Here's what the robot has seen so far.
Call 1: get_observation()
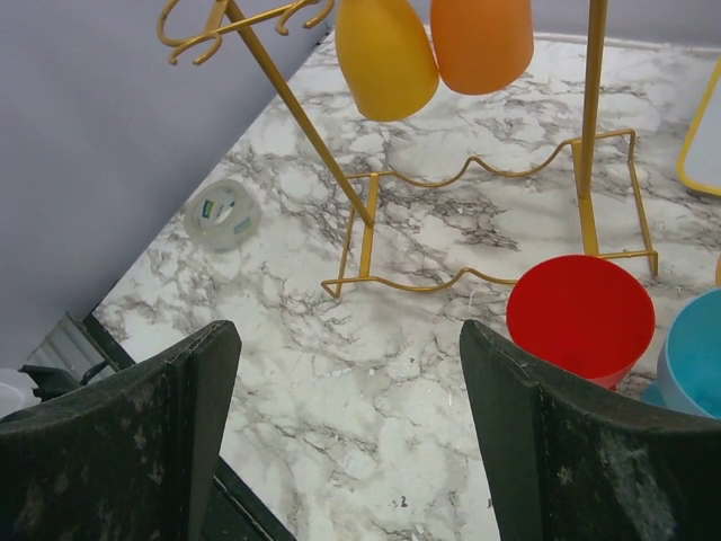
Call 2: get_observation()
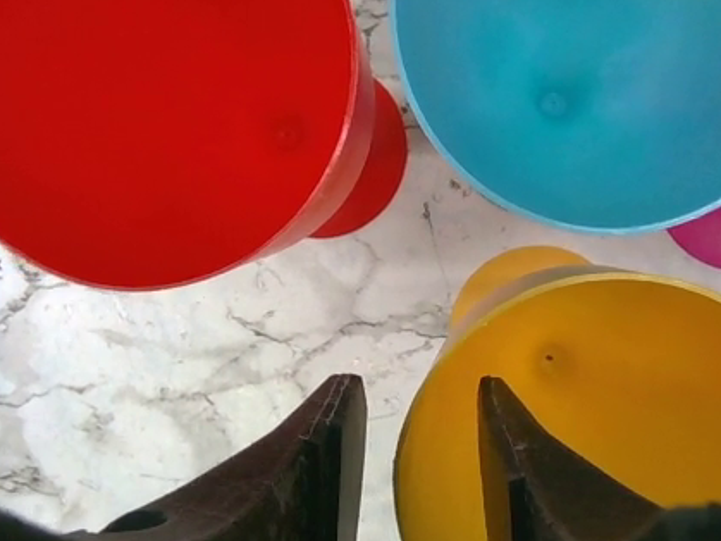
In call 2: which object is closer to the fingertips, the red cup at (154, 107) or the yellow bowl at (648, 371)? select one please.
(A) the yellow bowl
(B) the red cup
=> (A) the yellow bowl
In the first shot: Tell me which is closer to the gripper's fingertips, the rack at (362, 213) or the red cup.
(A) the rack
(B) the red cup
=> (B) the red cup
